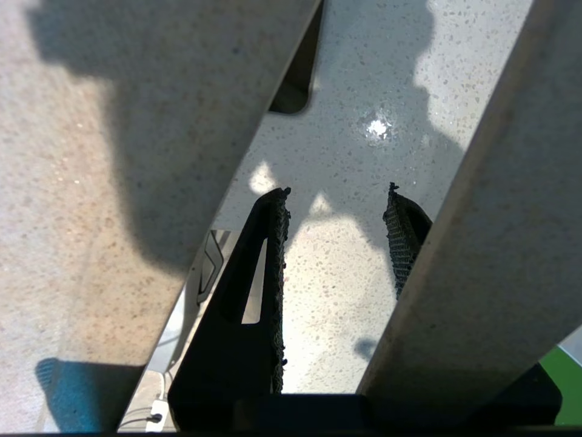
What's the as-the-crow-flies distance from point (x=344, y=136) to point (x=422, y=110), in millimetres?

68 mm.

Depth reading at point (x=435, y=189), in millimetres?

340 mm.

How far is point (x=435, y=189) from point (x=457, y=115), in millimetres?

64 mm.

